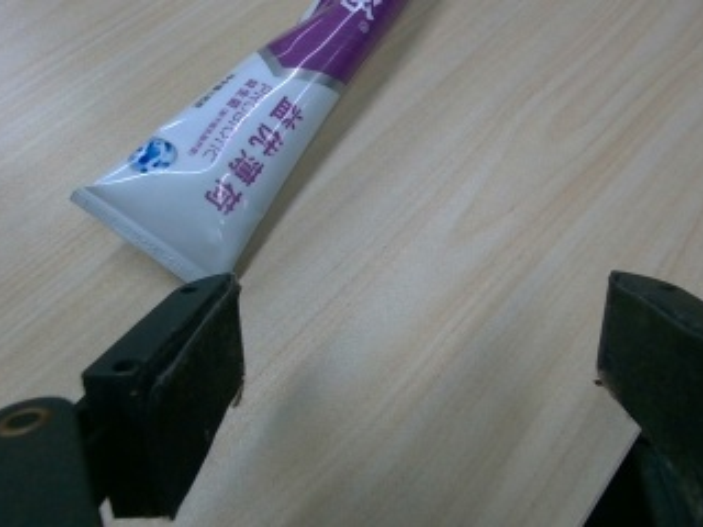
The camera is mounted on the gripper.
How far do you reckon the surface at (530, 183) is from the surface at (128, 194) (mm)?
Around 115 mm.
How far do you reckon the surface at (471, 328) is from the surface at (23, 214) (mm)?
Around 137 mm.
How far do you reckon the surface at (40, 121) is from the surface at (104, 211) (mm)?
Around 63 mm.
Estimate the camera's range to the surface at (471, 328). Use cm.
Estimated at 12.3 cm.
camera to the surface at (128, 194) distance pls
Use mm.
Maybe 130 mm.
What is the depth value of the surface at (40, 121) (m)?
That's 0.167 m.
